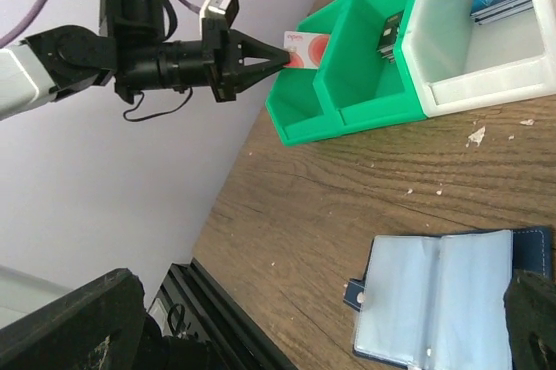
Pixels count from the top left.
How far forward is the green-and-white three-compartment tray located at <350, 119>, measured from the fingertips along where the gripper points? Tell me briefly.
13.0 inches ahead.
Shift the hand to face the blue card holder located at <450, 309>: how much over and up or down? Tell me briefly.
Translate 3.5 inches right and 5.6 inches down.
So is the green-and-white three-compartment tray located at <350, 119> left of the fingers, or right of them? Tell me briefly.
From what I can see, right.
If we only count the gripper's forward direction, how far is the blue card holder located at <450, 309> from the fingertips? Tell me briefly.
Roughly 5.1 inches.
